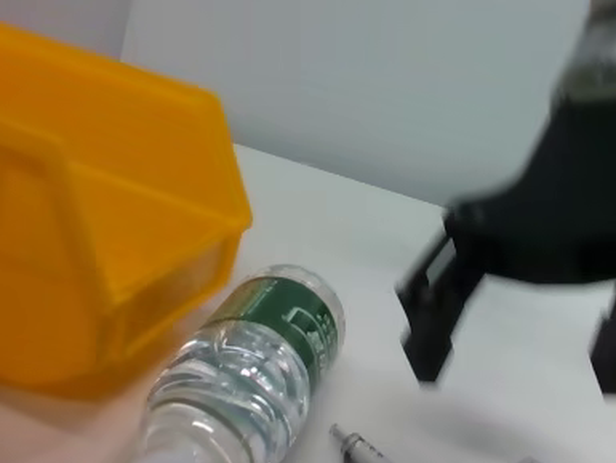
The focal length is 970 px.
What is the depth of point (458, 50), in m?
0.842
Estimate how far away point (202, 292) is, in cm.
49.2
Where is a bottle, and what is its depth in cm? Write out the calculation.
Location: (228, 407)
Edge pixels: (163, 373), (294, 438)
Span in the image = √((294 − 163)² + (438 − 373)²) = 146 px
True span ≈ 5.9 cm
Depth = focal length × true span ÷ span in the image = 970 × 5.9 ÷ 146 = 39.2 cm
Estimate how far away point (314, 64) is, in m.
0.865
